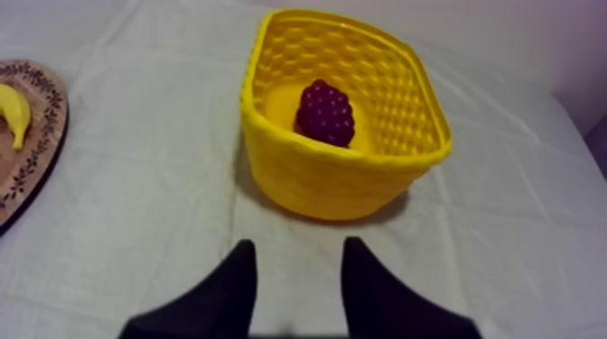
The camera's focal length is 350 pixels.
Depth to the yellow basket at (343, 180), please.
Approx. 9.9 inches

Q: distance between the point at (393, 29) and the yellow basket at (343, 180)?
Approx. 17.8 inches

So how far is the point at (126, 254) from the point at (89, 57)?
Approx. 11.9 inches

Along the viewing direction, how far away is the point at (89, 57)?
Approx. 15.3 inches

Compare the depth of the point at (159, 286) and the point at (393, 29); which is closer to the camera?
The point at (159, 286)

